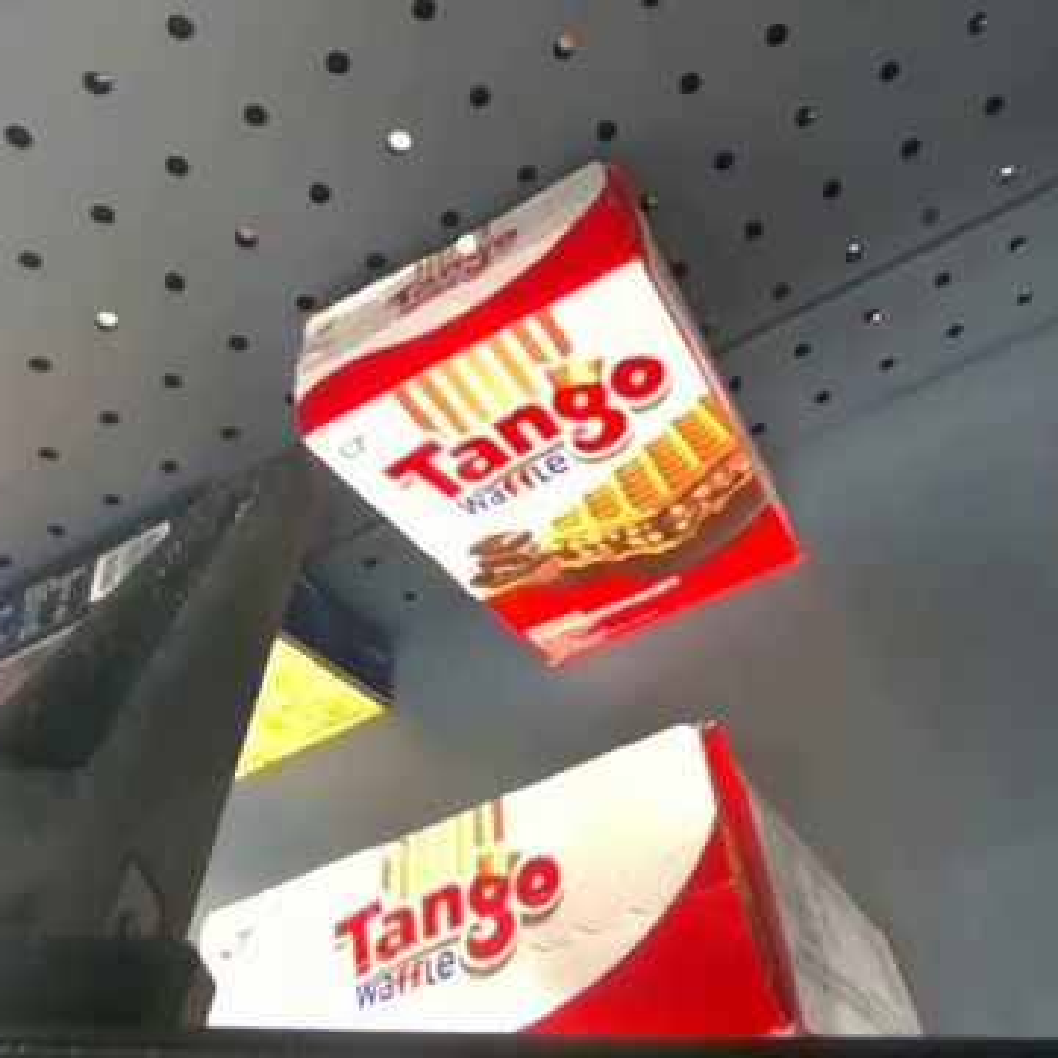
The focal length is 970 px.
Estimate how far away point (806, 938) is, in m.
0.142
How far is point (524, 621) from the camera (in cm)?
32.1
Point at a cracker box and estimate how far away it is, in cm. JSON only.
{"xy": [515, 412], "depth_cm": 25.3}
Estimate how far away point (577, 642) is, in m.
0.334
